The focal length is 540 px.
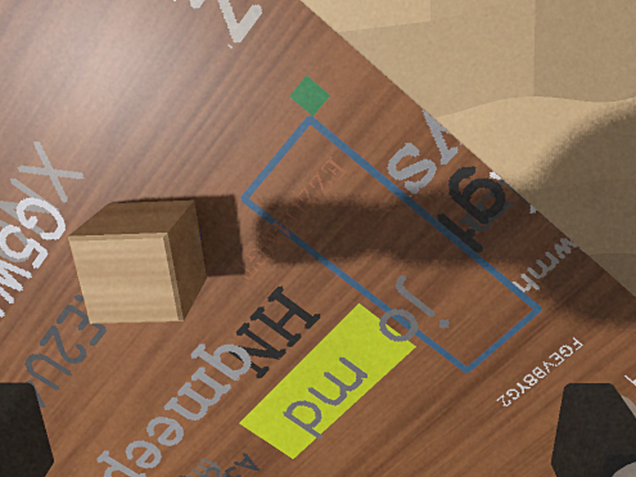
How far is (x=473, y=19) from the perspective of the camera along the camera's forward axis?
0.154 m

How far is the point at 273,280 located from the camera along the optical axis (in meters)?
0.193

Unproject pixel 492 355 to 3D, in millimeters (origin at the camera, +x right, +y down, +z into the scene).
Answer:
(65, 43, 200)

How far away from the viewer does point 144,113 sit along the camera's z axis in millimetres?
171

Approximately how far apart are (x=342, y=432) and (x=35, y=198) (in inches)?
5.65

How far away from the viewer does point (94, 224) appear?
0.166 metres

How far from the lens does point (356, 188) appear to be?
0.177 m

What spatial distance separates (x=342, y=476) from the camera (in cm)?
22.8

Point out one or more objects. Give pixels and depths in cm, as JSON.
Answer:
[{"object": "cube", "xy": [139, 261], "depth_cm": 15.9}]

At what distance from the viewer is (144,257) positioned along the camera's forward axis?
0.159 metres

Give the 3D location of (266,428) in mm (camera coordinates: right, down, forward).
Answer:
(-20, 76, 221)

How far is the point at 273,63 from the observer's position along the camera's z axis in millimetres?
162
